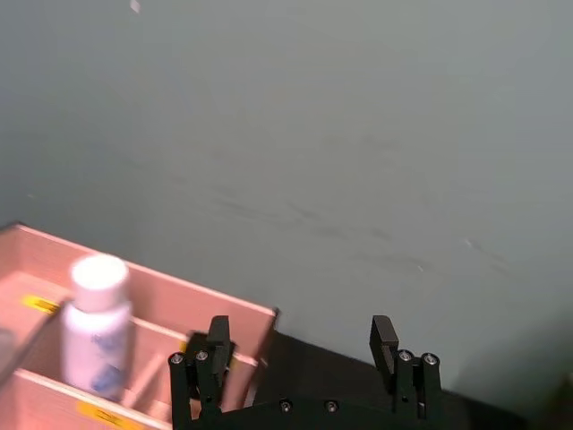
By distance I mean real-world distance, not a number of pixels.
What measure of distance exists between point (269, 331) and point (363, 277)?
7.84 inches

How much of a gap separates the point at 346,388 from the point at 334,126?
12.57 inches

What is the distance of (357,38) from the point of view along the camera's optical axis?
14.39 inches

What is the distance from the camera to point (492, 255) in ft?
1.38

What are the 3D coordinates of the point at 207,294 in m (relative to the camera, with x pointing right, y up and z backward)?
(-0.072, -0.074, -0.328)

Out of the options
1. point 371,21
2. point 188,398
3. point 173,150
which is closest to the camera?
point 188,398

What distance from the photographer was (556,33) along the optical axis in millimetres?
334

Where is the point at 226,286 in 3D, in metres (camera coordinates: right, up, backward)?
(-0.083, -0.101, -0.504)

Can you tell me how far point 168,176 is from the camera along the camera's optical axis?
0.46 metres

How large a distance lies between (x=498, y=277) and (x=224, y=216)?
351 millimetres

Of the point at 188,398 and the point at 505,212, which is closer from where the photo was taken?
the point at 188,398

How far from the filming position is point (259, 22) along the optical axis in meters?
0.38

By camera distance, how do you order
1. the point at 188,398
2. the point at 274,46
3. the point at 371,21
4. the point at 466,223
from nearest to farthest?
the point at 188,398
the point at 371,21
the point at 274,46
the point at 466,223

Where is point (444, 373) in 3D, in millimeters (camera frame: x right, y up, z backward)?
(224, -221, -488)

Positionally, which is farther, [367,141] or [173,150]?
[173,150]

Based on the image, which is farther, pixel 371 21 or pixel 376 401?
pixel 376 401

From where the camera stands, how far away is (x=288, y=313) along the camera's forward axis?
500 mm

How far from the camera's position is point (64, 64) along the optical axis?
433 millimetres

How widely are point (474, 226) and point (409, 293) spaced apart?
116 millimetres

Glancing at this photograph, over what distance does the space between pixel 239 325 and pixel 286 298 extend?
167 millimetres

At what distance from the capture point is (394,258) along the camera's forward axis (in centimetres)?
44.4

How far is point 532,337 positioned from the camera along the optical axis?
447mm

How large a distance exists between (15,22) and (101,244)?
0.30 metres
